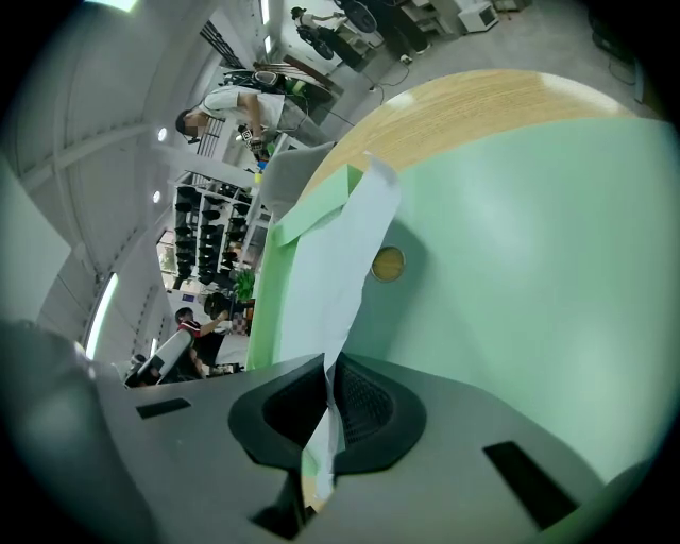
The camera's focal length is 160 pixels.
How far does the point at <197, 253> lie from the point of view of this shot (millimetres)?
2166 millimetres
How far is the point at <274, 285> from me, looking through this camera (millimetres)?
277 millimetres
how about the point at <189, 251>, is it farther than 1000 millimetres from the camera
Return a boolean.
true
